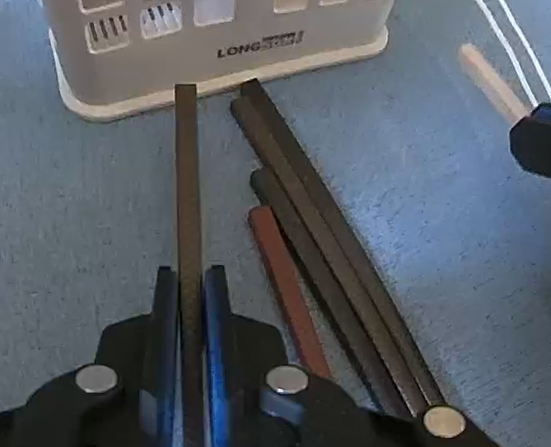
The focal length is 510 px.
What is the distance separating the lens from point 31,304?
13.3cm

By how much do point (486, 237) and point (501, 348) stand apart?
3.9 cm

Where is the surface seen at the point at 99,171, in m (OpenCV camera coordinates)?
(-0.058, -0.017, 0.158)

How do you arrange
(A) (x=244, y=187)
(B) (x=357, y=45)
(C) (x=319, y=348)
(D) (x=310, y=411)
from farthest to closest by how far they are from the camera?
1. (B) (x=357, y=45)
2. (A) (x=244, y=187)
3. (C) (x=319, y=348)
4. (D) (x=310, y=411)

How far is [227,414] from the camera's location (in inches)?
3.02

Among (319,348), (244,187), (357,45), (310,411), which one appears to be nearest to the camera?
(310,411)

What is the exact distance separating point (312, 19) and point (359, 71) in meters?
0.033

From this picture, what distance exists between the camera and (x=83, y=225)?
0.486 feet

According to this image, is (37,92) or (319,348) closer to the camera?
(319,348)

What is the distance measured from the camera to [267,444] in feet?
0.239

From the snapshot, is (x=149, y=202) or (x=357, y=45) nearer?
(x=149, y=202)

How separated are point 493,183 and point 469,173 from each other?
11mm

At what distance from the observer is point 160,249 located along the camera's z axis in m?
0.150

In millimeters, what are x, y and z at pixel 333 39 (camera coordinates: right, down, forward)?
(24, -70, 185)

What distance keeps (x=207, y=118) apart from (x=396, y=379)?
10.7 cm

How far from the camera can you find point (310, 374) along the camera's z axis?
0.277 feet

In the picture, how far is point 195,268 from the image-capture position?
0.127 m

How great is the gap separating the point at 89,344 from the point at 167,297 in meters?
0.042

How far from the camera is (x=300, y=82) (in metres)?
0.187

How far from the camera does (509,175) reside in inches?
7.06

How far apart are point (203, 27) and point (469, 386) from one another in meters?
0.141

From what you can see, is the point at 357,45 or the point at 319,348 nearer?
the point at 319,348

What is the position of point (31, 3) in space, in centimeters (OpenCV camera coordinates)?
(-10.1, -9.2, 18.1)
